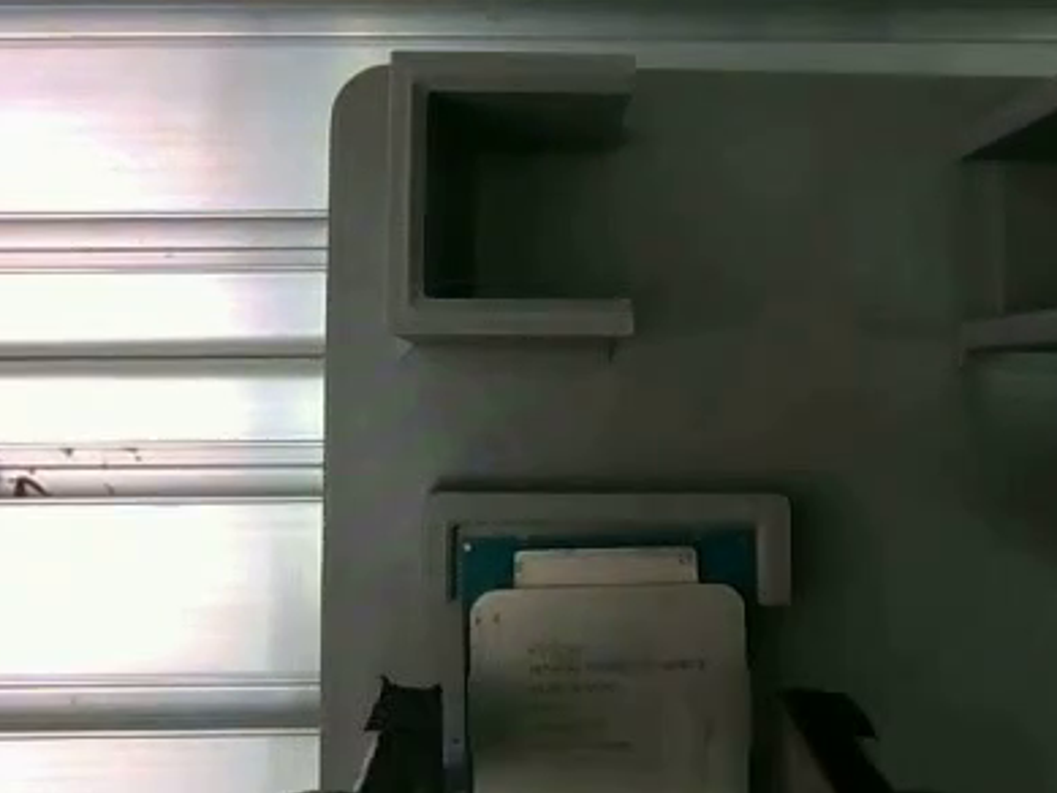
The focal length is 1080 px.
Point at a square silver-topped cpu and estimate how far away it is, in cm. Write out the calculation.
Location: (607, 696)
Endpoints: (468, 711), (748, 711)
Size in the image = 748 - 468 = 280 px
Real size ~ 4.3 cm
Distance = focal length * real size / size in the image = 1080 * 4.3 / 280 = 16.6 cm
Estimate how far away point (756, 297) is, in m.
0.18
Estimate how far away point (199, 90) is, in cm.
18.7
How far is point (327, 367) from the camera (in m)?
0.18
